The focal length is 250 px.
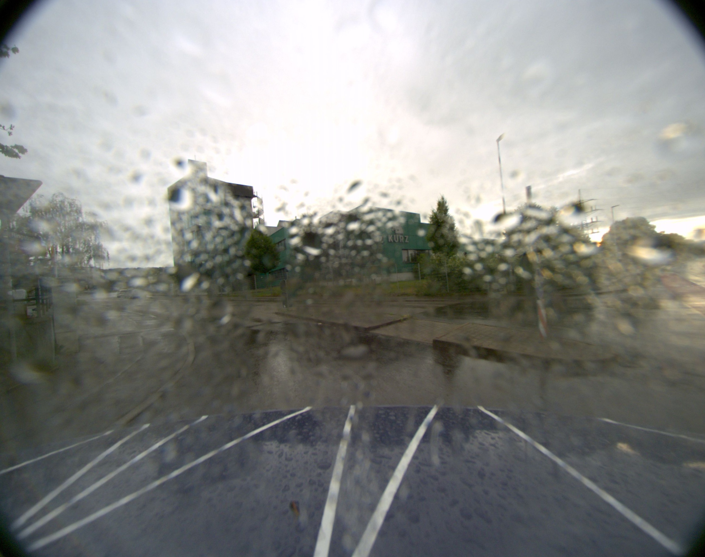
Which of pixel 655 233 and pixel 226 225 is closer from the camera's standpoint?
pixel 226 225

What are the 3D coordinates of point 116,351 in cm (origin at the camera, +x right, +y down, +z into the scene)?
(-552, 162, 574)

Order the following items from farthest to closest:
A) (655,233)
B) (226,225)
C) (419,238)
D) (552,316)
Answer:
(655,233) > (226,225) > (419,238) > (552,316)

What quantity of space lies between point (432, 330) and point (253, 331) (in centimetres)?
562

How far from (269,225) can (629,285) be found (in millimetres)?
50365

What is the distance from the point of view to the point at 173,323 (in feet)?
34.3

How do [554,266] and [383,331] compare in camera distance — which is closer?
[383,331]

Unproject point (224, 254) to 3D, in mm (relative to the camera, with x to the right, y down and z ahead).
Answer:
(-25123, -5211, 47998)

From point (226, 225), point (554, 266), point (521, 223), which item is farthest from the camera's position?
point (226, 225)

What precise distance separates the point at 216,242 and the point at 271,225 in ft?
34.8

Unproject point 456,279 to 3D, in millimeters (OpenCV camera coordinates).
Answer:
(6936, -85, 16673)

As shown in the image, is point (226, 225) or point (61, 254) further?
point (226, 225)

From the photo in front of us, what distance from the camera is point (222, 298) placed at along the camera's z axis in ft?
88.1

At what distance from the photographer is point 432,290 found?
15.8 m

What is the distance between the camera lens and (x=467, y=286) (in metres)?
18.4

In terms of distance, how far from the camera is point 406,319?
862cm

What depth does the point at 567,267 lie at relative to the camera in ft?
59.0

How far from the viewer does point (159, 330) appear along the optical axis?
321 inches

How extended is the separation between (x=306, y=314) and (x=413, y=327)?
4.84m

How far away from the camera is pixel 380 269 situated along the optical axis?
26529 mm

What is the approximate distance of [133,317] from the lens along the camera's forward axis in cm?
1316

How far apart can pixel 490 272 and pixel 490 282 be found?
1.30 meters

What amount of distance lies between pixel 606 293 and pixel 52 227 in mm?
53895
